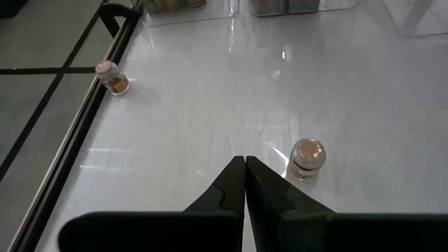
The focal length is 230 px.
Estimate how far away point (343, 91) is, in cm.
36.7
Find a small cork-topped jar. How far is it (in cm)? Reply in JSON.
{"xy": [309, 153], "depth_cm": 26.2}
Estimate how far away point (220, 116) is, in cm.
37.6
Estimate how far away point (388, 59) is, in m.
0.386
